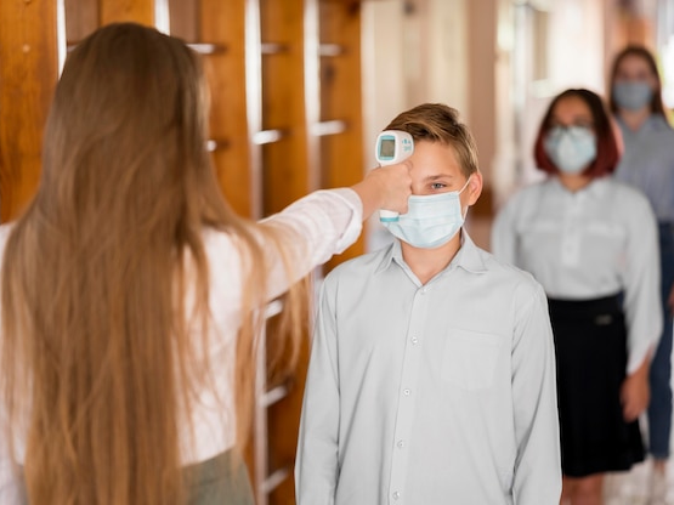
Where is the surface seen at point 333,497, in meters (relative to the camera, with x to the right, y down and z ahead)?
(-0.01, 0.45, 2.32)

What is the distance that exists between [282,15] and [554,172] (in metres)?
1.08

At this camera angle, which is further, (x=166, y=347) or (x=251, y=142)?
(x=251, y=142)

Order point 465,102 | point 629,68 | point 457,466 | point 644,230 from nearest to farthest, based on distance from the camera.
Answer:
1. point 457,466
2. point 644,230
3. point 629,68
4. point 465,102

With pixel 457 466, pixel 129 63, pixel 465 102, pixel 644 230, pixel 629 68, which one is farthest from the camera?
pixel 465 102

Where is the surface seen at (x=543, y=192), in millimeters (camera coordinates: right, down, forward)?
(618, -180, 3777)

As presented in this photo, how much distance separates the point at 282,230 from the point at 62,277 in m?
0.32

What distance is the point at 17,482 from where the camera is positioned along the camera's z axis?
1861 millimetres

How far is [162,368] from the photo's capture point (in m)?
1.72

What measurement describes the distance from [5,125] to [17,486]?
3.06 ft

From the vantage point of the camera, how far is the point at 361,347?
2303 millimetres

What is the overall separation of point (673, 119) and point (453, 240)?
36.1 feet

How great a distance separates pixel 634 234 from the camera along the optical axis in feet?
12.0

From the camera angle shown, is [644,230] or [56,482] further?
[644,230]

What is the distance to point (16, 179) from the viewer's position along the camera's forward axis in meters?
2.55

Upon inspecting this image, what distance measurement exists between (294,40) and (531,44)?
4978 millimetres

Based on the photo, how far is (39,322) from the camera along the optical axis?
5.61 ft

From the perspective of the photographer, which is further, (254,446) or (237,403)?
(254,446)

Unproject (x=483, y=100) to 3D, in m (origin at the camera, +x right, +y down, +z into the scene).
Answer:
(0.78, -0.81, 6.70)

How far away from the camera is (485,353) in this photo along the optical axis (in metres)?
2.27

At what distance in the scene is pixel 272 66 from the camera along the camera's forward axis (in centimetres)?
423

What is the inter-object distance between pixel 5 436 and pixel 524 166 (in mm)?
6899

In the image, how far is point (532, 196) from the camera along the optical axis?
3.79 m
